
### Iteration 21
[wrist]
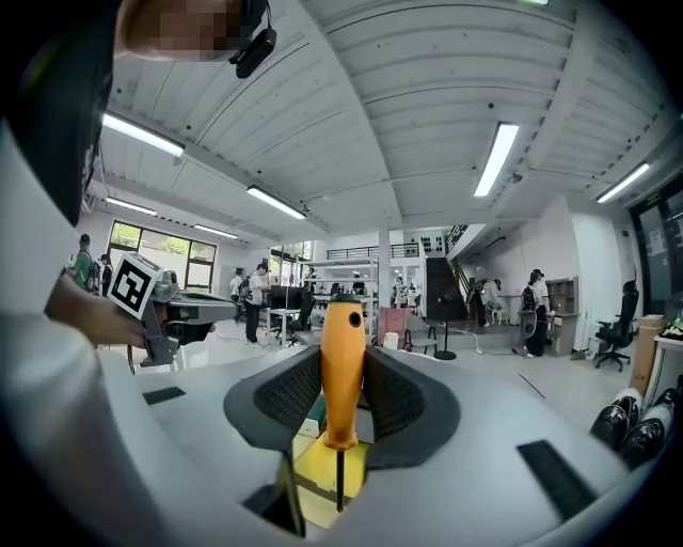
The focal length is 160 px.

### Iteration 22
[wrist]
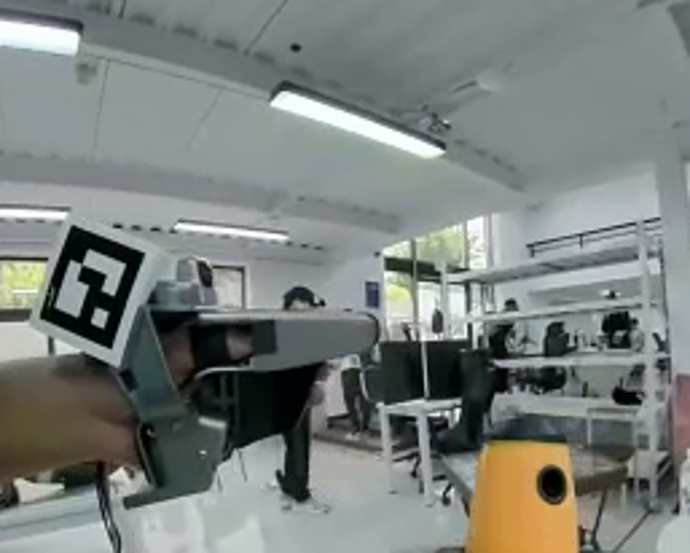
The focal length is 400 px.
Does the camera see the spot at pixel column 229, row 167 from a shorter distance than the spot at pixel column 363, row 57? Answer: No.
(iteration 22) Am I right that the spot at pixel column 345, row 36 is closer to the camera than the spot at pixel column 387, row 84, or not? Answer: Yes.
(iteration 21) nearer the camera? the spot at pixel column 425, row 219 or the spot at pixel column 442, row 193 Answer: The spot at pixel column 442, row 193.
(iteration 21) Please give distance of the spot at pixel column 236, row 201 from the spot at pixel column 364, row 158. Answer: Approx. 278 centimetres.
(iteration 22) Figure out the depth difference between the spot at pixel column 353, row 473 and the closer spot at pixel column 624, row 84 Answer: Approx. 164 centimetres.
